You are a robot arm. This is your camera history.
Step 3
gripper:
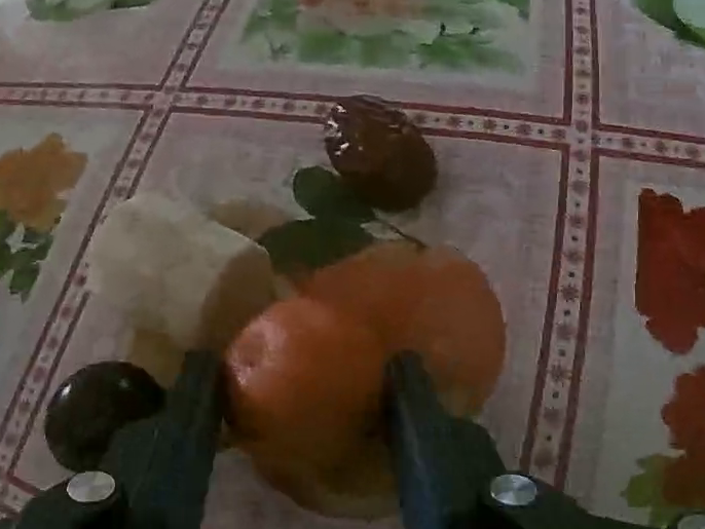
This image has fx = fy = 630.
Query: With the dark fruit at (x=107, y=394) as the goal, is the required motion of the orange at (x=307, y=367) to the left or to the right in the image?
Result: Left
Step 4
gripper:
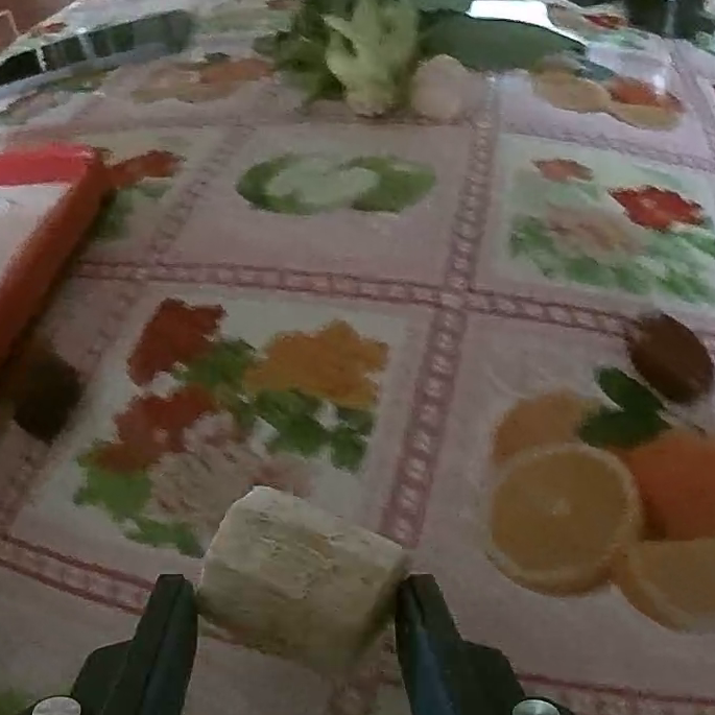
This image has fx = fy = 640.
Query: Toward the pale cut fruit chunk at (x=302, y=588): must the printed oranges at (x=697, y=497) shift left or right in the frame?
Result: Left
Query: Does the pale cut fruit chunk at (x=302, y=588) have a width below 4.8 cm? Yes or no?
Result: Yes
